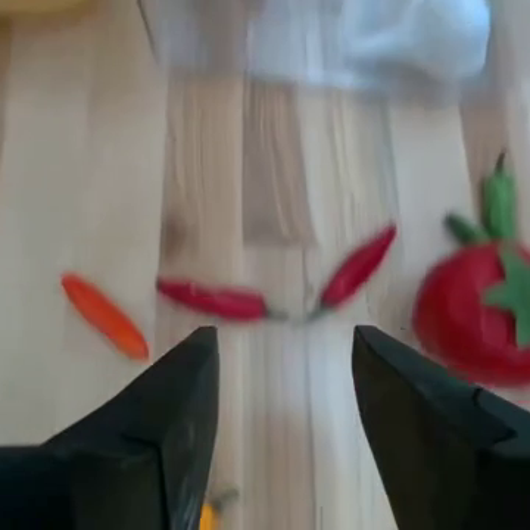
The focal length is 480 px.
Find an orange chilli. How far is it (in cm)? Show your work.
Location: (103, 317)
Opposite edges: (62, 278), (148, 354)
Apparent size = sqrt((148 - 62)^2 + (354 - 278)^2) = 115 px
Actual size ≈ 5.8 cm
Distance = focal length * actual size / apparent size = 480 * 5.8 / 115 = 24.2 cm
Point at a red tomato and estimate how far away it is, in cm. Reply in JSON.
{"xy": [492, 314], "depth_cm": 19.2}
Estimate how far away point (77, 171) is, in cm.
25.7
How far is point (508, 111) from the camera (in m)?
0.290
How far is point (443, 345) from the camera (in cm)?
20.7
